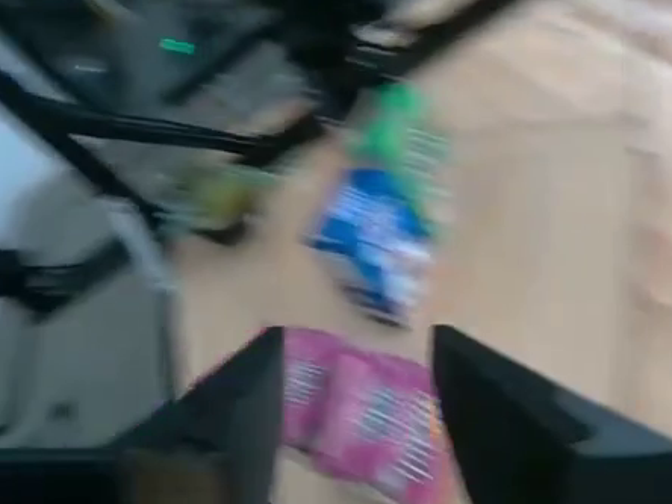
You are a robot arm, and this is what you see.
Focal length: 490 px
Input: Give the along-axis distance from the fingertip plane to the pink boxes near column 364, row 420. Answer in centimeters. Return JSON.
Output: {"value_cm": 11.5}
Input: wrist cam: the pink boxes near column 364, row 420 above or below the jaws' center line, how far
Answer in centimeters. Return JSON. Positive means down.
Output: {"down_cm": 11.2}
